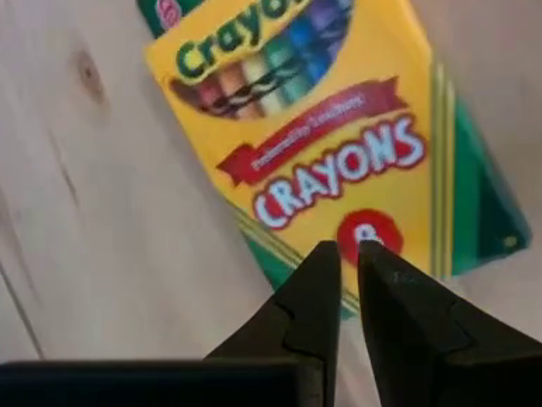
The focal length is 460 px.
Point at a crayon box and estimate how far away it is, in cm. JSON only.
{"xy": [296, 69], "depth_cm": 12.0}
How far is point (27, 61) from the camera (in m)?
0.163
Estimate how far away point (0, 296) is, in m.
0.193
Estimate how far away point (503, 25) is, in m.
0.112
